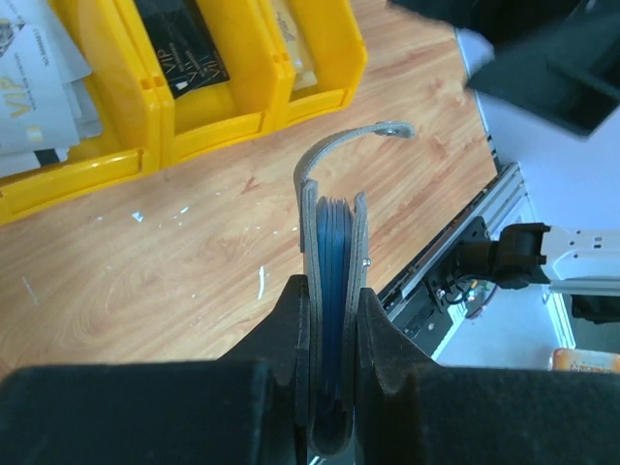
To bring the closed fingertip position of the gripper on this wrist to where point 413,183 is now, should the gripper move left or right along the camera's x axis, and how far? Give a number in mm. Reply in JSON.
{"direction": "right", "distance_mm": 143}

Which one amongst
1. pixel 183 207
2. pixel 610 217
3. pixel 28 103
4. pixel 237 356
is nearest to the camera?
pixel 237 356

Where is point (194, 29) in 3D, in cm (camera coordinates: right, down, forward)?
(-10.4, -18.3, 38.6)

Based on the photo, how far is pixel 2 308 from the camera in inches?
11.93

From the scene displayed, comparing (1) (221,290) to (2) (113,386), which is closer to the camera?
(2) (113,386)

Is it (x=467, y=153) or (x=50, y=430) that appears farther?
(x=467, y=153)

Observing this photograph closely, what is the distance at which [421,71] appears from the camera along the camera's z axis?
643mm

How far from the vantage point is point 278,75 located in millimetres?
367

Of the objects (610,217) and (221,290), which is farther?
(610,217)

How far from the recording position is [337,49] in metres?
0.46

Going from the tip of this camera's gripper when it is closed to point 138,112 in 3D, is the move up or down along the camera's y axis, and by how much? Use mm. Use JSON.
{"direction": "up", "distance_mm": 106}

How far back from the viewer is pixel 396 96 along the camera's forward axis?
0.60 meters

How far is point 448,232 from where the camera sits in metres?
0.66

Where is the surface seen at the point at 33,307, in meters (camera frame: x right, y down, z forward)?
(-0.199, 0.054, 0.314)

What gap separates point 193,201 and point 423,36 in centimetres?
48.0

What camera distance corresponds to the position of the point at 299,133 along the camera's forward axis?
48.0 cm

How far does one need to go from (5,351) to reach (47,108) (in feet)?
0.57

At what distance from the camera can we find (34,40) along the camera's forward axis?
30.6 cm

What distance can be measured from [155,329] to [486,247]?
0.48 metres

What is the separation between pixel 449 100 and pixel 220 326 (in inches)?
20.82

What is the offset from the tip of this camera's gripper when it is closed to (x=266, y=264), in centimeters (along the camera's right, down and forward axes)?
(-5.4, 1.4, 29.2)

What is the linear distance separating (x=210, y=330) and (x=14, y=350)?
0.15m

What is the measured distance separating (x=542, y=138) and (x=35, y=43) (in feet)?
2.67

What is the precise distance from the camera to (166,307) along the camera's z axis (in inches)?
14.70

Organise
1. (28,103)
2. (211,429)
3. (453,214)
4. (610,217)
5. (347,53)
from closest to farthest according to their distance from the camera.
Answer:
(211,429), (28,103), (347,53), (453,214), (610,217)

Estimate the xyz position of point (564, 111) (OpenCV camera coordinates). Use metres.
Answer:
(0.121, -0.058, 0.191)

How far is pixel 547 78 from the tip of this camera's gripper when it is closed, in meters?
0.13
